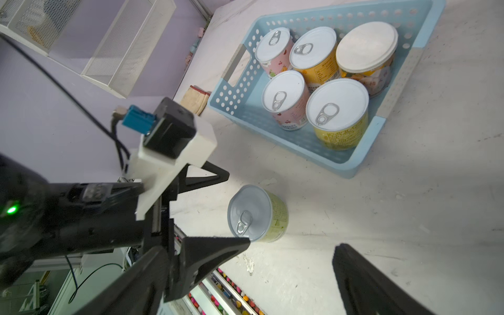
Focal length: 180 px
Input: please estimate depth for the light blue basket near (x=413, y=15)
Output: Around 21.3 centimeters.
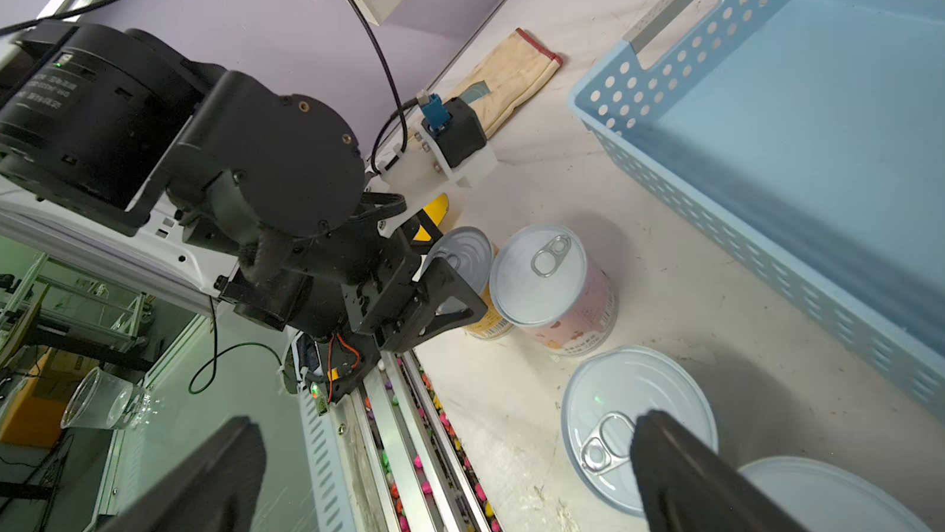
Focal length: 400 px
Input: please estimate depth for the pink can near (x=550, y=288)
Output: Around 27.3 centimeters.
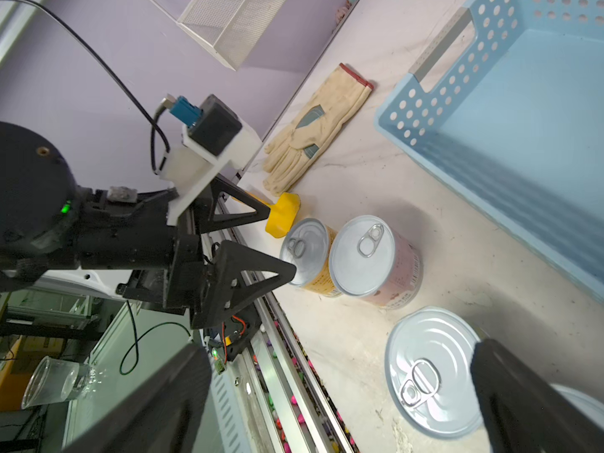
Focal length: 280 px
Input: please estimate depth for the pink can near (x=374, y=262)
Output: Around 26.2 centimeters.
